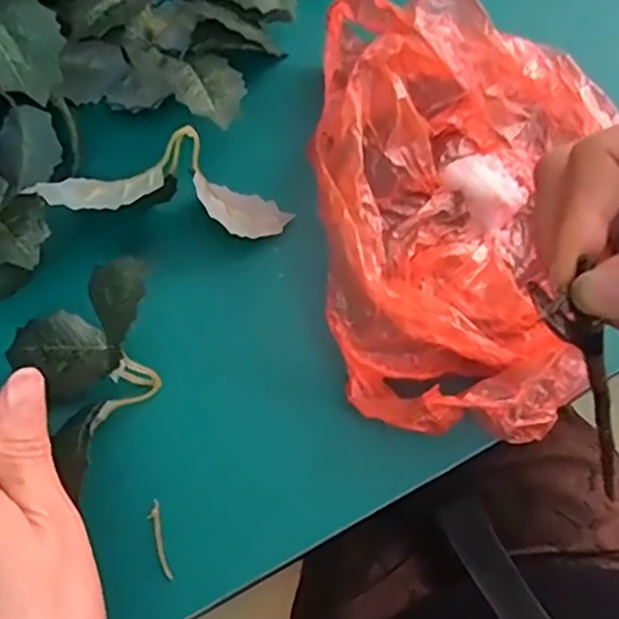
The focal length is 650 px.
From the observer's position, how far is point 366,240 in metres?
0.304

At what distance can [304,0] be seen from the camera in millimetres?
398

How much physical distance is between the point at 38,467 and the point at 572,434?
0.359 meters

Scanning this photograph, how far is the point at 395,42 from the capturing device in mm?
328

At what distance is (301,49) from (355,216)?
0.145 meters

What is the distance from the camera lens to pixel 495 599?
0.334m

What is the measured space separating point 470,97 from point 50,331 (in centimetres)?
24.5

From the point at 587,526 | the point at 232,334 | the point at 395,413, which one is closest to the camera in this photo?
the point at 395,413

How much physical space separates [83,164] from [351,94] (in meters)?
0.147

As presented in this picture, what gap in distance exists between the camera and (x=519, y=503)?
432mm

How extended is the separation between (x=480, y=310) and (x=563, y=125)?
0.127 m

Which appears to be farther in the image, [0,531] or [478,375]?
[478,375]

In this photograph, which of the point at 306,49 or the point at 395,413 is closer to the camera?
the point at 395,413

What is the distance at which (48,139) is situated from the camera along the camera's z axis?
0.354 m

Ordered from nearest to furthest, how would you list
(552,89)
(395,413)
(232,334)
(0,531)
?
(0,531)
(395,413)
(232,334)
(552,89)

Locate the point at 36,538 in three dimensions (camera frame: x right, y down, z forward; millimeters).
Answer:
(-89, 74, 210)

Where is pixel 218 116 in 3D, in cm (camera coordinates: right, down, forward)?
(-4.6, -9.8, 32.7)

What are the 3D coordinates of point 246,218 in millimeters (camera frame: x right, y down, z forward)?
(-32, -47, 332)

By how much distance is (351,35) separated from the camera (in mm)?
365

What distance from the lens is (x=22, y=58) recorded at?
289mm

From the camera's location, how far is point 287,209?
1.128ft

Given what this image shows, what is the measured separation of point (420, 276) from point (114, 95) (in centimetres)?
20.4
